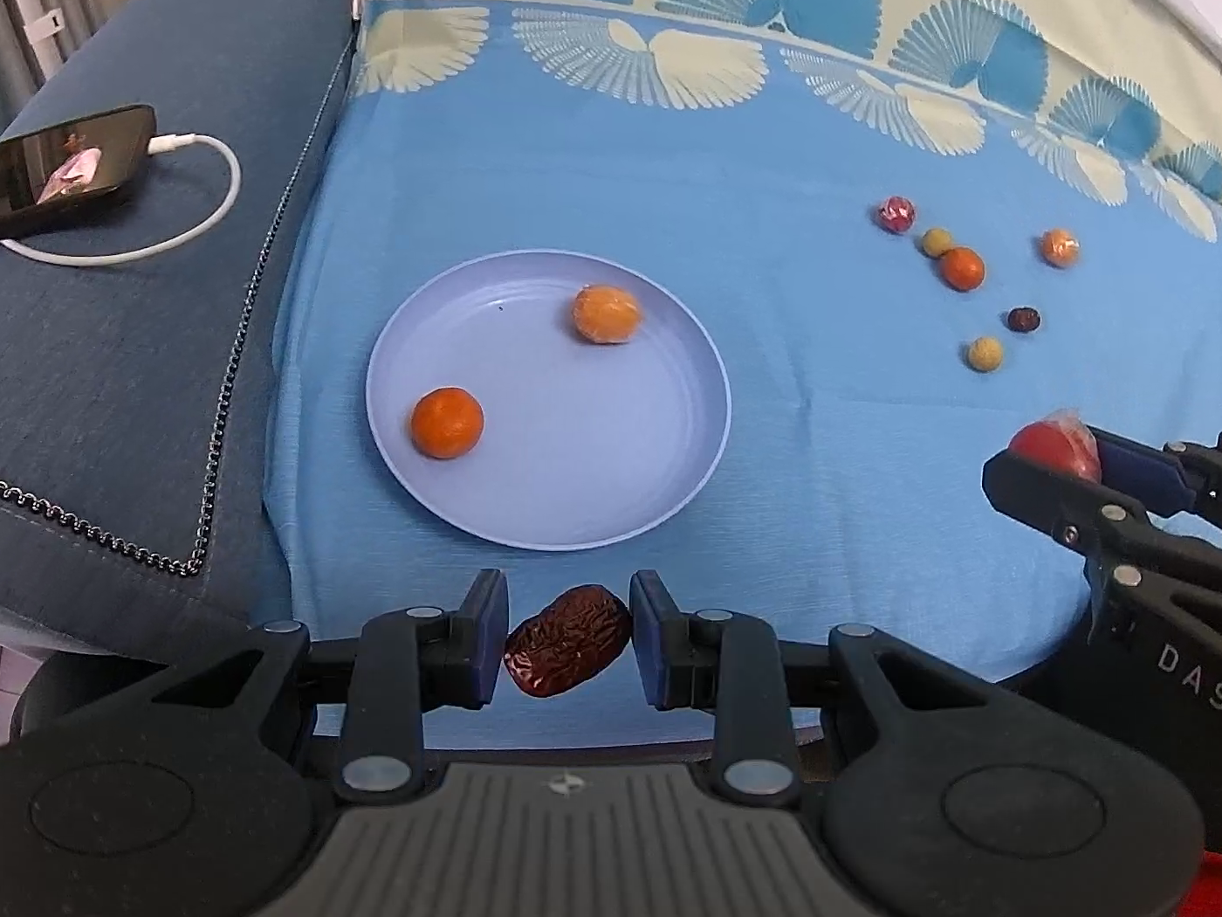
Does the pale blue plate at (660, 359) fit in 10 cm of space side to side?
no
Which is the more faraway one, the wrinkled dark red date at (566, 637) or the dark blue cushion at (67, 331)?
That's the dark blue cushion.
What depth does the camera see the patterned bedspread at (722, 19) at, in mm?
It's about 601 mm away.
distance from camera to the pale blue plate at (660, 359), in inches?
I'd say 15.2 in.
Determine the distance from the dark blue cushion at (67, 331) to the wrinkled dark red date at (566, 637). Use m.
0.226 m
